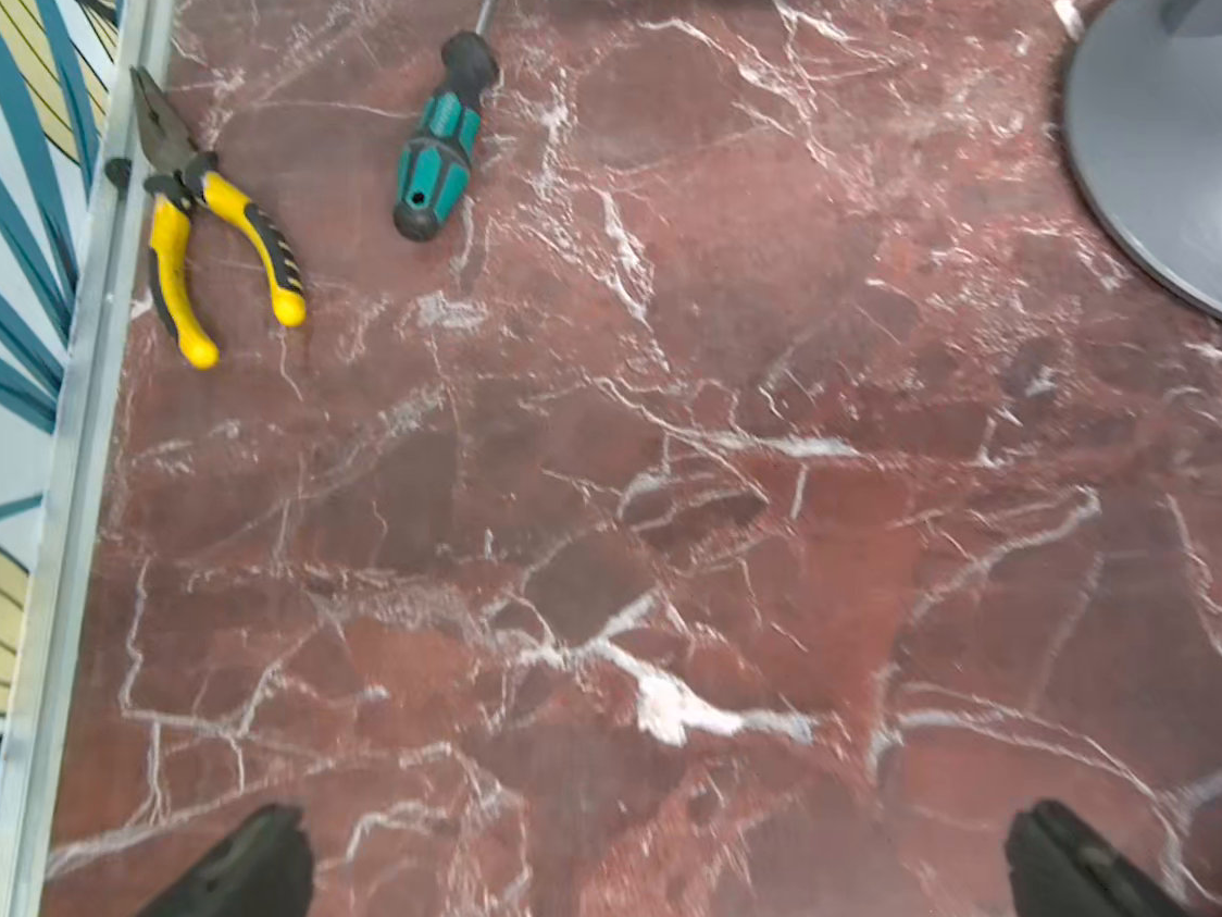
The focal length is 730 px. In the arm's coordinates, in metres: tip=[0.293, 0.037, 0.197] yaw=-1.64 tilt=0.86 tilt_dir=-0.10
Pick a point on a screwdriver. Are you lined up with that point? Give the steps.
Screwdriver: pixel (445, 137)
Where the gripper would land if it went straight down: (642, 769)
Offset right in the picture ≈ -0.087 m
Offset up in the picture ≈ 0.240 m
Picture right, in the arm's axes = (cos(yaw), sin(yaw)) = (cos(-1.64), sin(-1.64)) = (-0.069, -0.998)
Picture up, in the arm's axes = (-sin(yaw), cos(yaw)) = (0.998, -0.069)
Move = offset right × picture right + offset up × picture up = -0.087 × (-0.069, -0.998) + 0.240 × (0.998, -0.069) = (0.246, 0.070) m
Goal = tip + move = (0.293, 0.037) + (0.246, 0.070) = (0.539, 0.107) m
Distance to move = √(0.246² + 0.070²) = 0.256 m
Lined up (within 0.02 m)? 0.256 ≥ 0.02, so no
